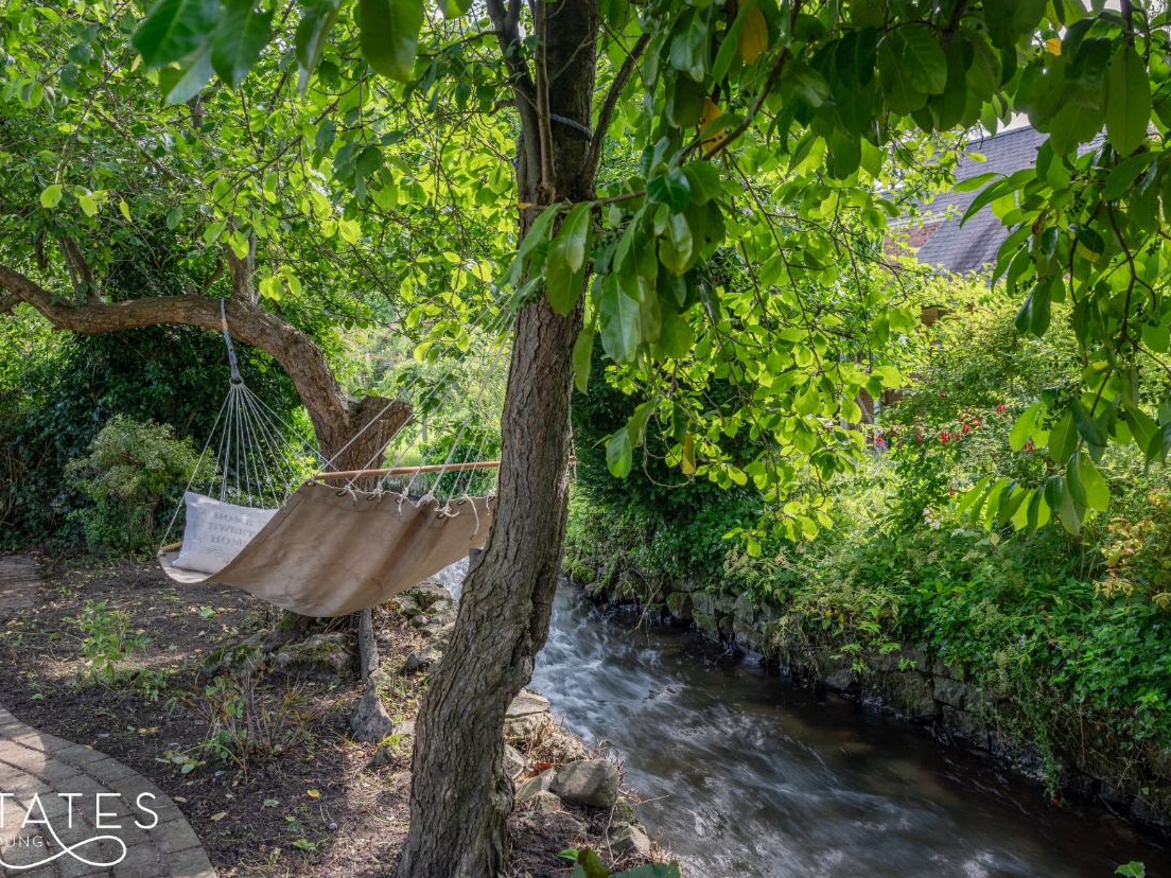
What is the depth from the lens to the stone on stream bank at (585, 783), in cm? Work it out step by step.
Edge pixels: (550, 786), (619, 786)
True span across the view: about 21.3 cm
Span in pixels = 619 - 550 = 69 px
Focal length: about 860 px
Depth = focal length * true span / span in pixels = 860 * 21.3 / 69 = 265.5 cm
